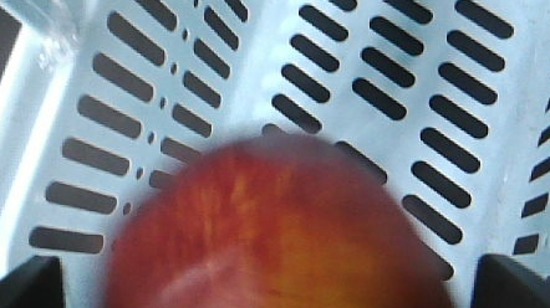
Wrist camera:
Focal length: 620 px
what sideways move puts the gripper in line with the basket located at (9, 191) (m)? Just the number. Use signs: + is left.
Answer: 0.076
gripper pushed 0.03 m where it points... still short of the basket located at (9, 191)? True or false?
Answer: true
